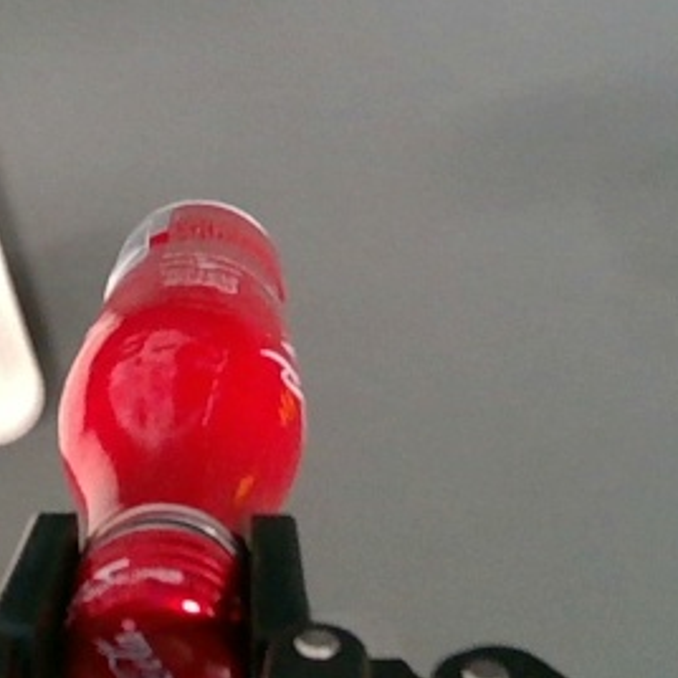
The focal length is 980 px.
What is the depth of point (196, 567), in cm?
13.1
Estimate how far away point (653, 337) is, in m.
0.53
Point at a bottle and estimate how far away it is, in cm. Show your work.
Position in the image: (180, 411)
Endpoints: (67, 476), (292, 476)
Apparent size = 292 − 67 = 225 px
Physical size ≈ 4.0 cm
Distance = focal length × physical size / apparent size = 980 × 4.0 / 225 = 17.4 cm
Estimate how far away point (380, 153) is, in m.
0.50
